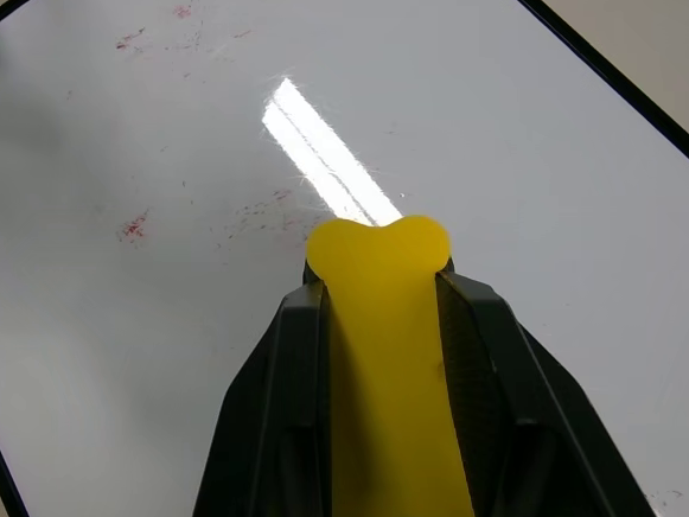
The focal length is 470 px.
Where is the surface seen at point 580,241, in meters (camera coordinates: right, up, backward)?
(0.062, 0.005, -0.122)

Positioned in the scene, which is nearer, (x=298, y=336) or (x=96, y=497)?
(x=298, y=336)

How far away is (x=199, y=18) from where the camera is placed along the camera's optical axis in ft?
0.48

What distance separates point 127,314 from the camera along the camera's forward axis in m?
0.13

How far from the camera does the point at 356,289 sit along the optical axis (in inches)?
3.87

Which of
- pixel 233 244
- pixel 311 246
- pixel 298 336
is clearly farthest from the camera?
pixel 233 244

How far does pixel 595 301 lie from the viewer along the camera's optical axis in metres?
0.12

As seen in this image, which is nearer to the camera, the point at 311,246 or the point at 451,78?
the point at 311,246

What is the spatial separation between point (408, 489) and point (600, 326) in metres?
0.07

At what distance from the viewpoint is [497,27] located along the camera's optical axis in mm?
140

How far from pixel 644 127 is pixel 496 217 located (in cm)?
5.1

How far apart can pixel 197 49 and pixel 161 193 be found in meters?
0.05

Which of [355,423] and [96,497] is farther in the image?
[96,497]

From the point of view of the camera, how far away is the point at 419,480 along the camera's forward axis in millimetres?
89

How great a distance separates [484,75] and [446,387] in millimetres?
92

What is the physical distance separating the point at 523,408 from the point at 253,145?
10.6 cm

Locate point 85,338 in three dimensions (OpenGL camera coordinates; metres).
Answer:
(-0.073, -0.022, -0.129)

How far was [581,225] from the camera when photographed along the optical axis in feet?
0.40

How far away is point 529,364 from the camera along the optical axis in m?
0.07

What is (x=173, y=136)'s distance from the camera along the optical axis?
140 millimetres

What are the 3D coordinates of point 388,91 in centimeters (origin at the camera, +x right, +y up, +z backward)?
(1.3, 4.9, -13.6)

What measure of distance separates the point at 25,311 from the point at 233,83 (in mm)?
91

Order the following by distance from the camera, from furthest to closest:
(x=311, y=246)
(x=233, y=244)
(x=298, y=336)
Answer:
(x=233, y=244)
(x=311, y=246)
(x=298, y=336)
